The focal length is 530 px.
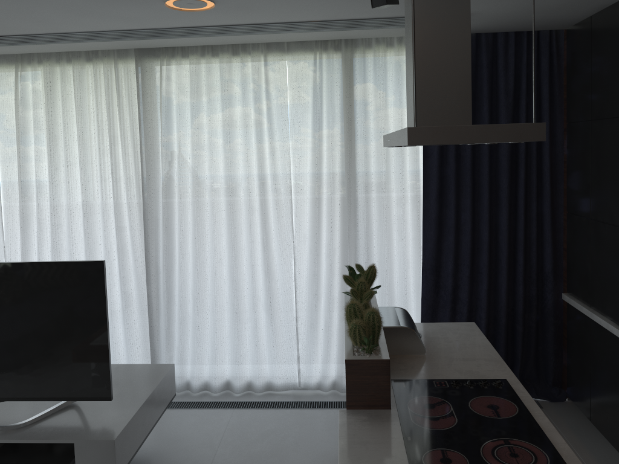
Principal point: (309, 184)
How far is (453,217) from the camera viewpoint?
12.2 ft

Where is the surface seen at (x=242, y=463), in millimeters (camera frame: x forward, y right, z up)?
(3091, -387, -1614)

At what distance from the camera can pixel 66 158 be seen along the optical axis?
3959 mm

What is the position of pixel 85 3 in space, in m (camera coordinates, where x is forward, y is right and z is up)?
(2.64, -1.11, 0.89)

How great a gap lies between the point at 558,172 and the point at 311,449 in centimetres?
244

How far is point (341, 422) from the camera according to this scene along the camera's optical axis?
6.66 ft

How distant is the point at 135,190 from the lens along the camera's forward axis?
397 cm

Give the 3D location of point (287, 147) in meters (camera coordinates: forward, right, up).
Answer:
(3.83, -0.16, 0.27)

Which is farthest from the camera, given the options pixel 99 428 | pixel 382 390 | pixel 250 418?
pixel 250 418

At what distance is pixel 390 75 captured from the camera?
380cm

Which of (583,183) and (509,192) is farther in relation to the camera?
(509,192)

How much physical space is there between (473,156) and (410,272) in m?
0.94

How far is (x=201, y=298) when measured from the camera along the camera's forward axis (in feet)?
12.9

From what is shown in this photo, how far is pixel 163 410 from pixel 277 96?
84.8 inches

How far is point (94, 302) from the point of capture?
2614mm

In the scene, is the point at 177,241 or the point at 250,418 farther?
the point at 177,241

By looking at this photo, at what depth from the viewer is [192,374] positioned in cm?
399

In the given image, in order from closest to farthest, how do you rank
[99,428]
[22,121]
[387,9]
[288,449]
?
1. [99,428]
2. [387,9]
3. [288,449]
4. [22,121]

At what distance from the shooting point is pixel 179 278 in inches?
155

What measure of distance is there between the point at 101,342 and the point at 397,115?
237 centimetres

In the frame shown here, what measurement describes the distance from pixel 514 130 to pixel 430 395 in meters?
1.17

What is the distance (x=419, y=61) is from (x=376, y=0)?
33cm

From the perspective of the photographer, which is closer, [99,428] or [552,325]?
[99,428]
